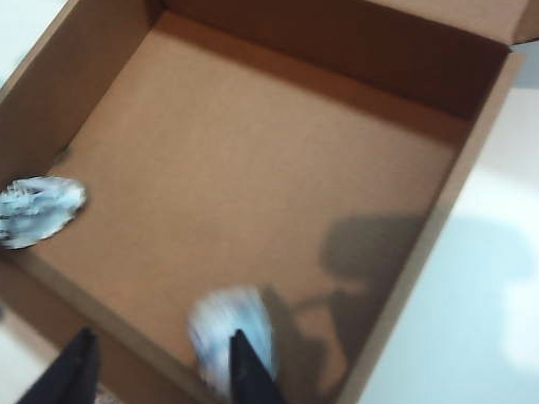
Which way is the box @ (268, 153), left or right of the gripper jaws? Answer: Right.
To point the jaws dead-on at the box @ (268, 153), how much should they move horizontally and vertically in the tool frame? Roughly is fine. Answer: 1 in right and 2 in down.
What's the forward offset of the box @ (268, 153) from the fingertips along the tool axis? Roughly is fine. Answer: About 6 in.
